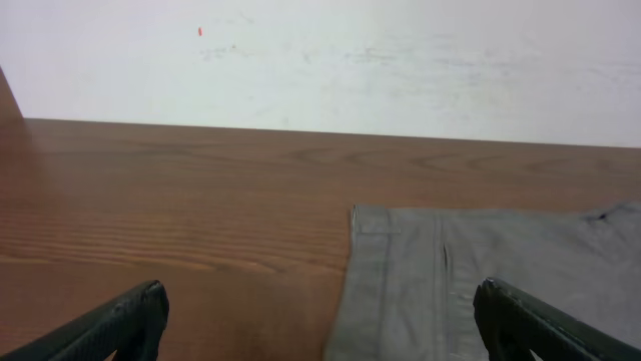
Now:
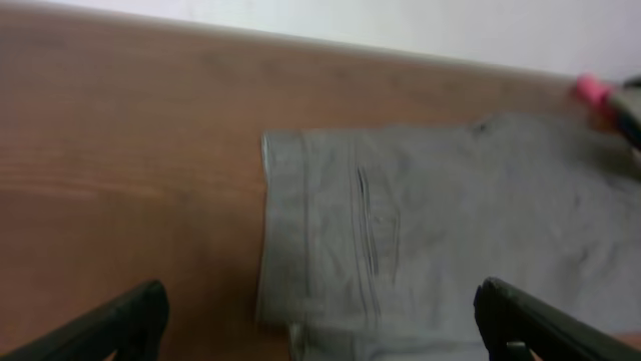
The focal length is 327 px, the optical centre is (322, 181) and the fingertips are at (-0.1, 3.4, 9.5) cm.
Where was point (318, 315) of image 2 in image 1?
out of view
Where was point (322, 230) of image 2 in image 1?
[399, 299]
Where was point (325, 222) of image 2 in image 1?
[403, 291]
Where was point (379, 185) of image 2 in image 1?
[465, 263]
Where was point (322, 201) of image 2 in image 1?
[402, 271]
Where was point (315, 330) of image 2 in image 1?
out of view
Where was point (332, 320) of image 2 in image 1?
out of view
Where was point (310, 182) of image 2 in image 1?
[393, 253]
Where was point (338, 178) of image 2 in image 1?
[421, 253]
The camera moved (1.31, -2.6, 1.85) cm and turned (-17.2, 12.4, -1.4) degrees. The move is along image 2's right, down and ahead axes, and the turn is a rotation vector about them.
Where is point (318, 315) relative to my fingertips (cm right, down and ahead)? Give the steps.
Match in image 1: out of view, so can't triangulate
Depth ~ 24.3 cm
Right of the camera = (x - centre x) * depth / focal length = (318 - 322) * 24.3 / 327 = -0.3 cm
Down from the camera = (y - centre y) * depth / focal length = (315 - 181) * 24.3 / 327 = 10.0 cm
From the fingertips = (right, down, depth) - fingertips = (-0.3, 10.0, 24.3) - (-0.1, 3.4, 9.5) = (-0.2, 6.6, 14.8) cm
Would the fingertips close on that exact spot? no
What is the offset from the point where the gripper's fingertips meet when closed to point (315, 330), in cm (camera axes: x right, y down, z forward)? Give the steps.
Match in image 1: out of view, so can't triangulate
Depth ~ 23.7 cm
Right of the camera = (x - centre x) * depth / focal length = (315 - 322) * 23.7 / 327 = -0.5 cm
Down from the camera = (y - centre y) * depth / focal length = (330 - 181) * 23.7 / 327 = 10.8 cm
From the fingertips = (right, down, depth) - fingertips = (-0.5, 10.8, 23.7) - (-0.1, 3.4, 9.5) = (-0.4, 7.4, 14.2) cm
Would the fingertips close on that exact spot? no
